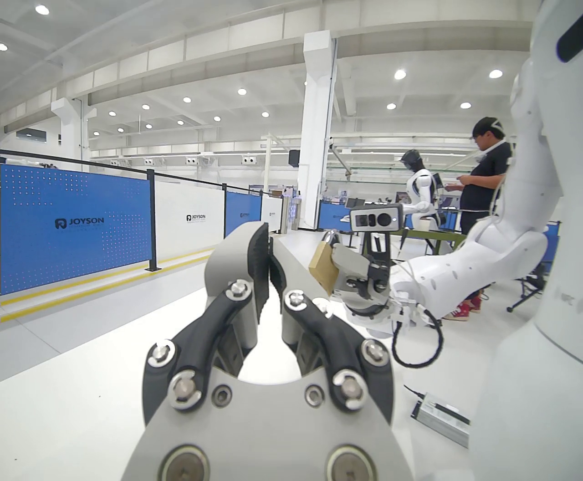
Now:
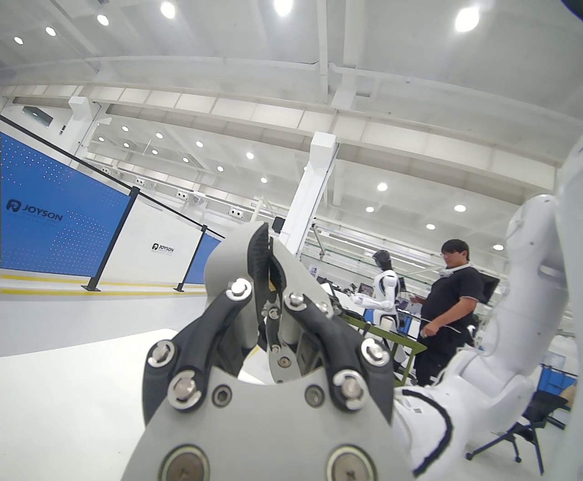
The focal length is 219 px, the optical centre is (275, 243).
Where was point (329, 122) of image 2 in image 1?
[317, 17]
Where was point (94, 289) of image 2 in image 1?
[156, 268]
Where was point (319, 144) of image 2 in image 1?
[314, 48]
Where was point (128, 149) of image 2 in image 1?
[124, 133]
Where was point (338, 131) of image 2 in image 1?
[331, 24]
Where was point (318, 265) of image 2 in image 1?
[347, 187]
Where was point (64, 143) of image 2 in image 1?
[67, 152]
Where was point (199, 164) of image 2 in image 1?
[195, 122]
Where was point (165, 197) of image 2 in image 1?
[177, 168]
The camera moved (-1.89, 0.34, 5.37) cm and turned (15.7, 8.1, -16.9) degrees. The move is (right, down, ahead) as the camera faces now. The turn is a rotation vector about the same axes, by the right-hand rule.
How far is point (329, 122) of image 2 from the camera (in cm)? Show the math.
Same point in image 1: (317, 17)
Lens distortion: too large to triangulate
Depth: about 444.1 cm
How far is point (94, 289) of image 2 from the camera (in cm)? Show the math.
Same point in image 1: (156, 268)
Lens distortion: too large to triangulate
Depth: about 221.4 cm
